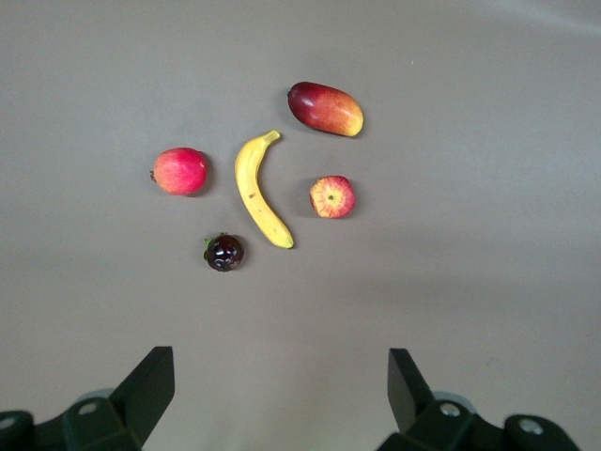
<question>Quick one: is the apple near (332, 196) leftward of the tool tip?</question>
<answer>no</answer>
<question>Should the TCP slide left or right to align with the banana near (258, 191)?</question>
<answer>Pretty sure it's left.</answer>
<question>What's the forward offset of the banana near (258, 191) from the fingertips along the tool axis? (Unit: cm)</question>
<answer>42 cm from the fingertips.</answer>
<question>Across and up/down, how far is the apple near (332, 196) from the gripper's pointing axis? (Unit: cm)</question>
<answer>Go 5 cm to the right and 8 cm up.</answer>
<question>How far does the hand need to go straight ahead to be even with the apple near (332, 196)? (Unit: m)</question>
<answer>I'd say 0.39 m.</answer>
